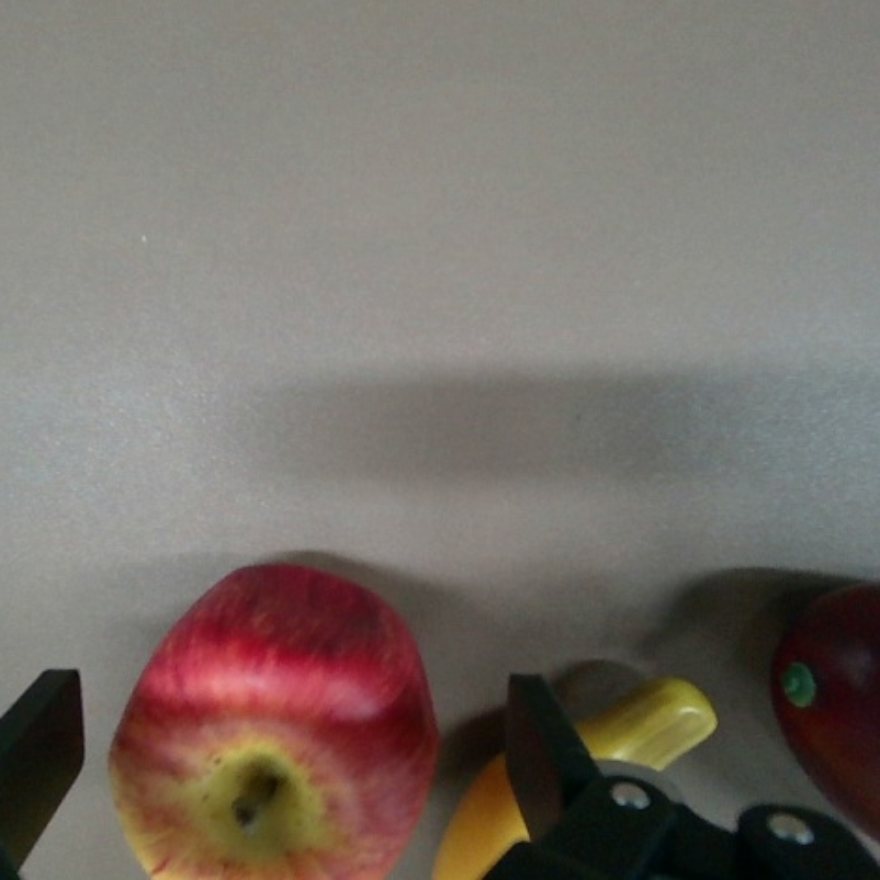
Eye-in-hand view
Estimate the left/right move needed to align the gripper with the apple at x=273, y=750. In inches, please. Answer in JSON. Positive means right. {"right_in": -0.1}
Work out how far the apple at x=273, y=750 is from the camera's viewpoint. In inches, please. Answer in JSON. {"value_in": 5.6}
